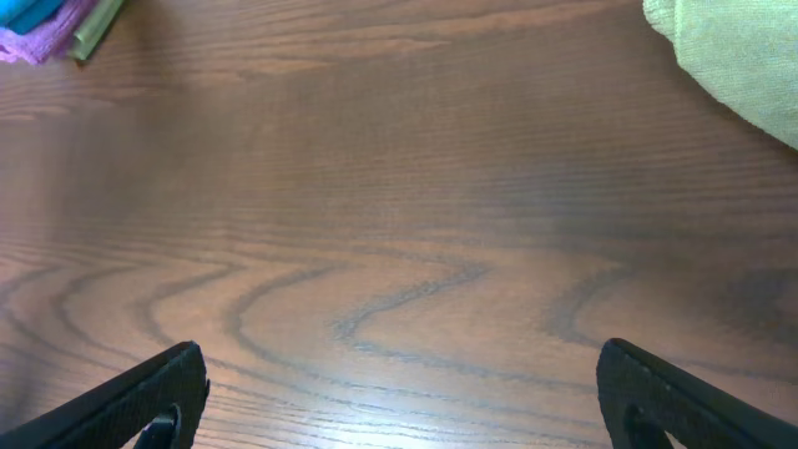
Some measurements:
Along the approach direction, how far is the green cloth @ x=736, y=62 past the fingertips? 17.3 cm
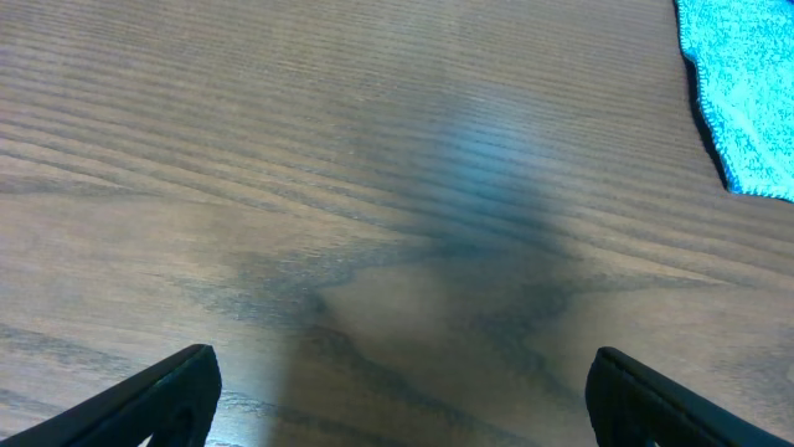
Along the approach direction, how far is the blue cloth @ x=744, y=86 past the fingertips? 16.0 cm
